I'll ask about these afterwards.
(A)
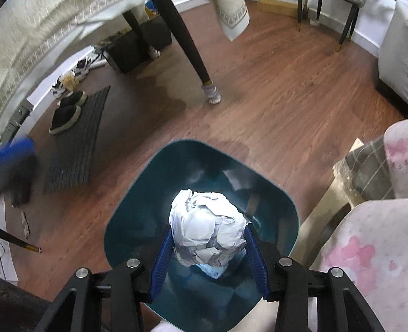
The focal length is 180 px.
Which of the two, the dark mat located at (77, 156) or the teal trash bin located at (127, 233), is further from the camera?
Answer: dark mat
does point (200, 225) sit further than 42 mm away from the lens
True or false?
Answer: True.
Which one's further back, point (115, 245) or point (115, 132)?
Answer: point (115, 132)
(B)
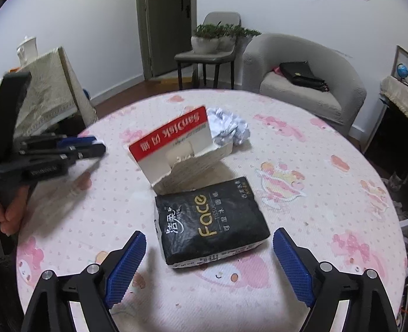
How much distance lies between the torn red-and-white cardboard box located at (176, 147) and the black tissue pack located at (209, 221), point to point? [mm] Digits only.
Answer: 78
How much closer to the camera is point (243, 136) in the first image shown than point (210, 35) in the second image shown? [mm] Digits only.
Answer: 479
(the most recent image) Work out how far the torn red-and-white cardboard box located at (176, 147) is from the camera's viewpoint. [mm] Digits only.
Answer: 163
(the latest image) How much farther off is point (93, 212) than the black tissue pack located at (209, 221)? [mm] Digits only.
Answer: 34
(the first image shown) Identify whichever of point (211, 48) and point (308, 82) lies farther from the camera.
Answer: point (211, 48)
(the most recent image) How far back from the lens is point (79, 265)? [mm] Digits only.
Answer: 107
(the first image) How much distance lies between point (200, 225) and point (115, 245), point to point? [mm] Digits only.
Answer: 209
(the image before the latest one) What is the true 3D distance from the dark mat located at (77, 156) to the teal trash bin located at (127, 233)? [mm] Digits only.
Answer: 635
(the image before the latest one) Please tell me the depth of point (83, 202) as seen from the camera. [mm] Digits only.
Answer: 583
